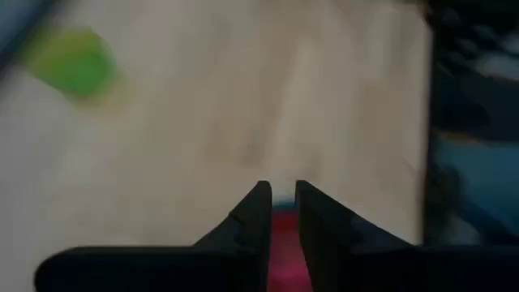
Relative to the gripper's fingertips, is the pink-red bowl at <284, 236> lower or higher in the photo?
lower
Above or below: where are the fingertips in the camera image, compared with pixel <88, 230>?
above
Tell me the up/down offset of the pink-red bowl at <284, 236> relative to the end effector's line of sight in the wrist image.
18.8 centimetres down
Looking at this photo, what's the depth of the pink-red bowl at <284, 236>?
37.1 centimetres
